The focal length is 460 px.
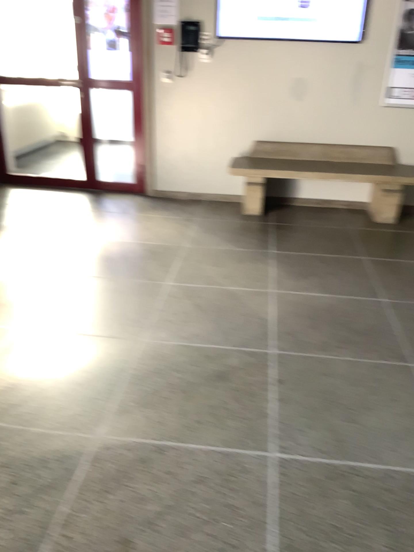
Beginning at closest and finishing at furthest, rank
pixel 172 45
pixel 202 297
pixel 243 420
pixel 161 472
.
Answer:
pixel 161 472, pixel 243 420, pixel 202 297, pixel 172 45

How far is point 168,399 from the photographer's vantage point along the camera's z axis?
203 centimetres

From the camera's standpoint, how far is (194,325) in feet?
8.48

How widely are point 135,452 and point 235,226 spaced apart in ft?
8.66

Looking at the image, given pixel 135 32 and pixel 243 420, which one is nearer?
pixel 243 420

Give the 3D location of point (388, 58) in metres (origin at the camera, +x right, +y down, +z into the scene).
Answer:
(1.58, -1.90, 4.07)

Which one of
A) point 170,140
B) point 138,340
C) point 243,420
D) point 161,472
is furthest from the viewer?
point 170,140

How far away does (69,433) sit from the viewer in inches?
71.8

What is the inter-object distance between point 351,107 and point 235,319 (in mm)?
2697

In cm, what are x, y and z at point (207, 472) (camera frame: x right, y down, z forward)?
(0, 71, 167)

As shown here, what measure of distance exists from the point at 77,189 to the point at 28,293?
2.35m

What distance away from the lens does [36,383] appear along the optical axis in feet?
6.86

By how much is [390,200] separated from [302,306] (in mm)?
1947

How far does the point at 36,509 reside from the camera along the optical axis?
153cm

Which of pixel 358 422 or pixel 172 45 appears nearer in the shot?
pixel 358 422

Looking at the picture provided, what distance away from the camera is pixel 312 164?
4.30 meters

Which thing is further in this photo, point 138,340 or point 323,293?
point 323,293

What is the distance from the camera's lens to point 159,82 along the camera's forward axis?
14.5 ft

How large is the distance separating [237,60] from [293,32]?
540mm

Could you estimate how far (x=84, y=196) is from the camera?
4766 millimetres

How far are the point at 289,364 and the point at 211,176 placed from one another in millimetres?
2854

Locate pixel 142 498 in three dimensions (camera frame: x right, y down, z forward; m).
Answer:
(-0.22, 0.76, 1.57)

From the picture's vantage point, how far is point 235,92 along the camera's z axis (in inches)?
172
